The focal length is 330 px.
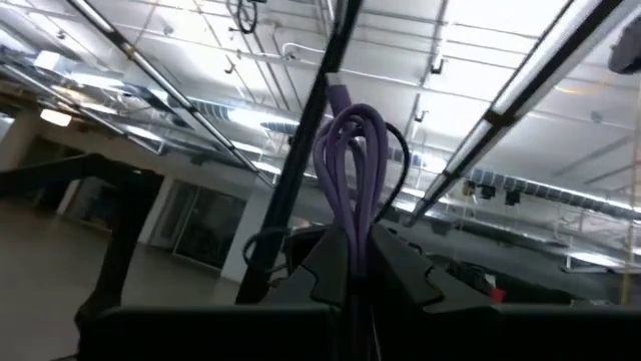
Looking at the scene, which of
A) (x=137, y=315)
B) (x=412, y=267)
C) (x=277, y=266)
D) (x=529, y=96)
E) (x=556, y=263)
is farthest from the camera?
(x=556, y=263)

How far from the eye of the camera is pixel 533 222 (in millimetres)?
4495

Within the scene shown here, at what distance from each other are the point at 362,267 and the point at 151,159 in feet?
18.769

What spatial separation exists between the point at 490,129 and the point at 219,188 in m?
4.006

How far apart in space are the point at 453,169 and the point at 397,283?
3.260 meters

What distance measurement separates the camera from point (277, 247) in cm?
58.4

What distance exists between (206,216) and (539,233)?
486.6cm

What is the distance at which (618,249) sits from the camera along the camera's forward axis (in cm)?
425.9

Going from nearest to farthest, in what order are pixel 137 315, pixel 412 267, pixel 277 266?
pixel 137 315 → pixel 412 267 → pixel 277 266

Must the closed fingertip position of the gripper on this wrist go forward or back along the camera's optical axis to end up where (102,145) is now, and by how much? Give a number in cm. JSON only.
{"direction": "forward", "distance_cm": 491.9}

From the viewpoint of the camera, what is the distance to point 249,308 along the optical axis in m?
0.035

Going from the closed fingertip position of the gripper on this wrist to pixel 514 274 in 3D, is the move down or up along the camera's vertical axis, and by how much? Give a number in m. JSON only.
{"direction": "down", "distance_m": 1.306}

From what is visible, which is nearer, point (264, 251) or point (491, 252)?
point (264, 251)

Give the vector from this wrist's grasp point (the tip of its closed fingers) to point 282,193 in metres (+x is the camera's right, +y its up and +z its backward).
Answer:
(-0.084, -0.002, -0.499)

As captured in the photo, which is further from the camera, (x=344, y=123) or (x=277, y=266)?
(x=277, y=266)

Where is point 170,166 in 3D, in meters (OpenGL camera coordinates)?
(-2.407, 0.239, -5.118)

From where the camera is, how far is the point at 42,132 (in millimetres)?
4867

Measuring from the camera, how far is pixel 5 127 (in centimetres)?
473.6

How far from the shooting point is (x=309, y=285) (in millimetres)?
65

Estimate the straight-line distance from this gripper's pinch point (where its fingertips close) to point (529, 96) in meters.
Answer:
2.295

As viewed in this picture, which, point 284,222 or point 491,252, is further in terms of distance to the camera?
point 491,252

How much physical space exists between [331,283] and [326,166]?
3.5 cm

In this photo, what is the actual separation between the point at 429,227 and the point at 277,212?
466.0 cm

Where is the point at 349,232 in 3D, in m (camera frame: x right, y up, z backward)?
(0.007, -0.014, -0.087)

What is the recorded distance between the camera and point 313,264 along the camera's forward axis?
74mm

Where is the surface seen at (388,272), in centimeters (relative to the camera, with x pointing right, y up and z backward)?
(1.5, -2.1, -7.4)

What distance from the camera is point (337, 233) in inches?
3.71
